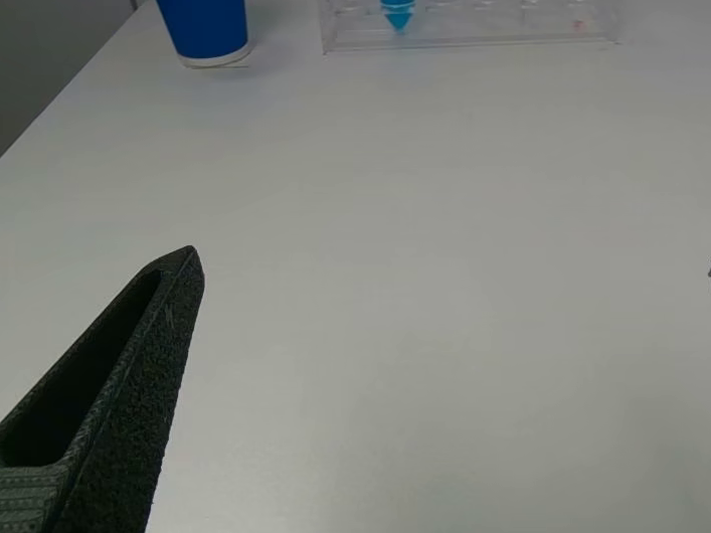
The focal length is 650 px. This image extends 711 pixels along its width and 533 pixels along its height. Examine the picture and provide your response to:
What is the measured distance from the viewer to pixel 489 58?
0.49 metres

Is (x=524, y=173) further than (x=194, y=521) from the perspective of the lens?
Yes

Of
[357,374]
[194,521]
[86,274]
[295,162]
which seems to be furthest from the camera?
[295,162]

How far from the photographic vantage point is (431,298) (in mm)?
303

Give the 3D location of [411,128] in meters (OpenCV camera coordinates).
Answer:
(0.038, -0.091, 0.427)

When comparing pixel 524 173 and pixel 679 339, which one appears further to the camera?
pixel 524 173

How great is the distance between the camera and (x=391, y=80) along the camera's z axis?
482 millimetres

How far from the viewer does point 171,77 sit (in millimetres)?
522

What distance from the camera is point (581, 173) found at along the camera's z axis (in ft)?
1.20

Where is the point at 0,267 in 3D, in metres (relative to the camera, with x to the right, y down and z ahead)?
(-0.188, 0.000, 0.360)

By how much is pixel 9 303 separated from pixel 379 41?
34.5 centimetres

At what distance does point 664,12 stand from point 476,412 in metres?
0.45

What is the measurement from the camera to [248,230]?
36.0cm

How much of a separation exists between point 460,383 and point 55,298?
0.681ft

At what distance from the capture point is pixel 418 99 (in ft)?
1.49

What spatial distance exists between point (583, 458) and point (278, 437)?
0.380 feet

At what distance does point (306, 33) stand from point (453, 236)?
30.7 centimetres

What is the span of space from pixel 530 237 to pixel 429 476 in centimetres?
14.6

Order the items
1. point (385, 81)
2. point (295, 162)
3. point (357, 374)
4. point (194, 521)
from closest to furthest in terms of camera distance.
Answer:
point (194, 521) < point (357, 374) < point (295, 162) < point (385, 81)

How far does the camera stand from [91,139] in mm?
461

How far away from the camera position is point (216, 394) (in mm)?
275

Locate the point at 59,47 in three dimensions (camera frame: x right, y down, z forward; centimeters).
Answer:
(-34.1, -25.4, 78.9)
